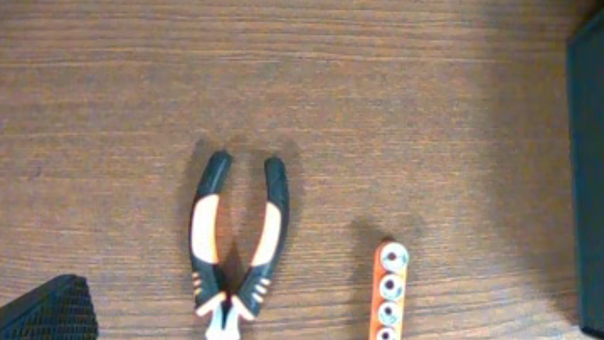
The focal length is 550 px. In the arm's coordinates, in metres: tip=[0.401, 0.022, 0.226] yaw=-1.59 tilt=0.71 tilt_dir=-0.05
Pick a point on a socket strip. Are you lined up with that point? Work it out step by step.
Socket strip: at (392, 256)
Going straight down, the gripper lands at: (341, 263)
Gap right in the image ≈ 0.029 m
Gap up in the image ≈ 0.005 m
Image right, in the arm's axes = (cos(yaw), sin(yaw)) = (cos(-1.59), sin(-1.59)) = (-0.019, -1.000)
Image up, in the arm's axes = (-sin(yaw), cos(yaw)) = (1.000, -0.019)
Move = gap right · image right + gap up · image up = 0.029 · (-0.019, -1.000) + 0.005 · (1.000, -0.019) = (0.004, -0.029) m
Goal = tip + move = (0.401, 0.022) + (0.004, -0.029) = (0.405, -0.007) m
Length of the move = √(0.004² + (-0.029)²) = 0.029 m
Lined up (within 0.02 m)? 0.029 ≥ 0.02, so no
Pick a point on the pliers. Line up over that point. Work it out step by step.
Pliers: at (231, 307)
Going straight down, the gripper lands at: (341, 263)
Gap right in the image ≈ -0.061 m
Gap up in the image ≈ -0.023 m
Image right, in the arm's axes = (cos(yaw), sin(yaw)) = (cos(-1.59), sin(-1.59)) = (-0.019, -1.000)
Image up, in the arm's axes = (-sin(yaw), cos(yaw)) = (1.000, -0.019)
Move = gap right · image right + gap up · image up = -0.061 · (-0.019, -1.000) + (-0.023) · (1.000, -0.019) = (-0.022, 0.061) m
Goal = tip + move = (0.401, 0.022) + (-0.022, 0.061) = (0.379, 0.083) m
Length of the move = √((-0.022)² + 0.061²) = 0.065 m
Already lined up (within 0.02 m)? 0.065 ≥ 0.02, so no
